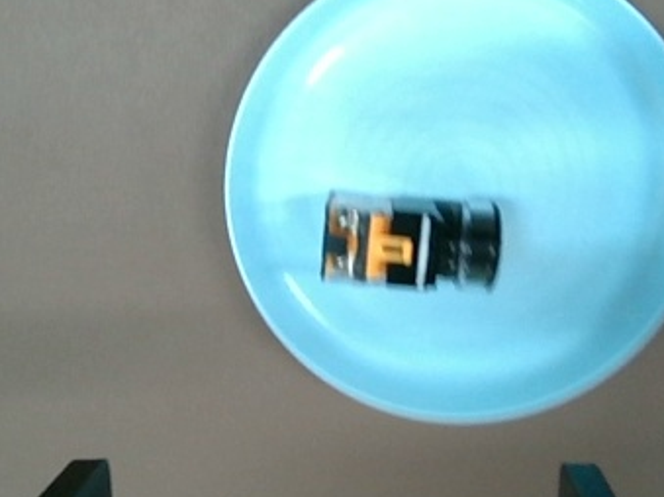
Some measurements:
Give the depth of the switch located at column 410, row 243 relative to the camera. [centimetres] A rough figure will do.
27 centimetres
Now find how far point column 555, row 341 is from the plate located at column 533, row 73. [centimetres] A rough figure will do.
11 centimetres
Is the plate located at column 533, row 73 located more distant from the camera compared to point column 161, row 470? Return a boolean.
false
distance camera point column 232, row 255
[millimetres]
321 millimetres
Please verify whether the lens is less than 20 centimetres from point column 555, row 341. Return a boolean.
false
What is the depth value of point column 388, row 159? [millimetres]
301 millimetres
